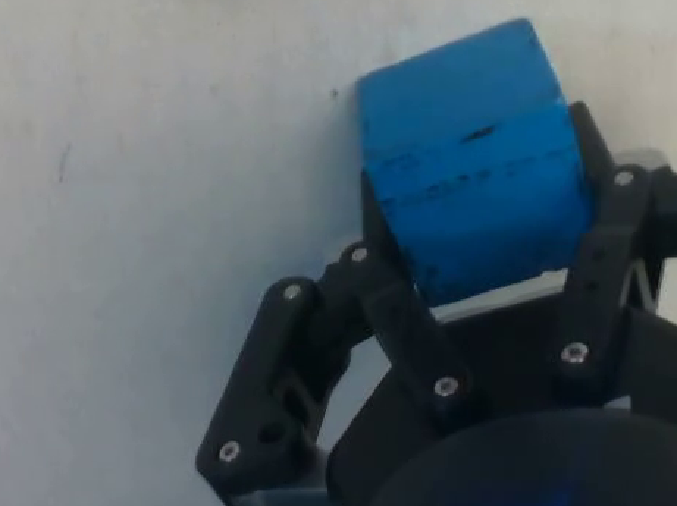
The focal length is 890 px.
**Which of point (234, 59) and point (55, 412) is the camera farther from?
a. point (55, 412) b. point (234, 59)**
a

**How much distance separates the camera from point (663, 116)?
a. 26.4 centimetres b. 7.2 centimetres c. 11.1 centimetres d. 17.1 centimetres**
a

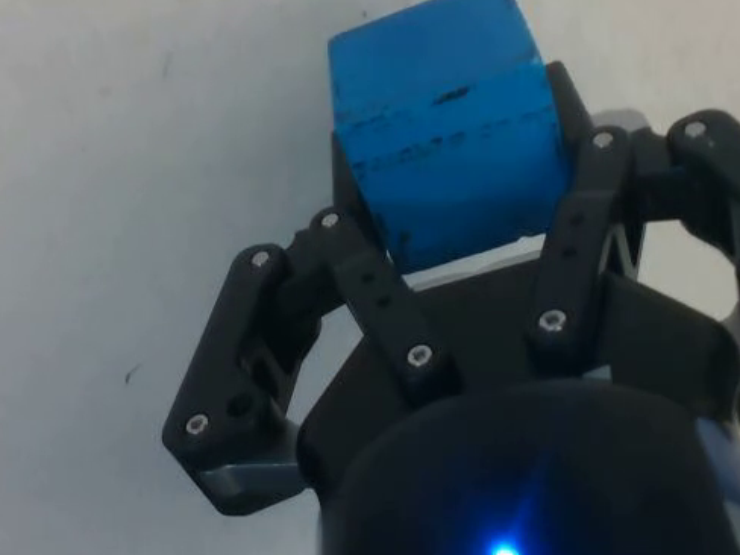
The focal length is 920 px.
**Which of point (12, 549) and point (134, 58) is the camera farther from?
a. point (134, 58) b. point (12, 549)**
b

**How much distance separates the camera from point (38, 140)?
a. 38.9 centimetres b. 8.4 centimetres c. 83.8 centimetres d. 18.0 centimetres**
a

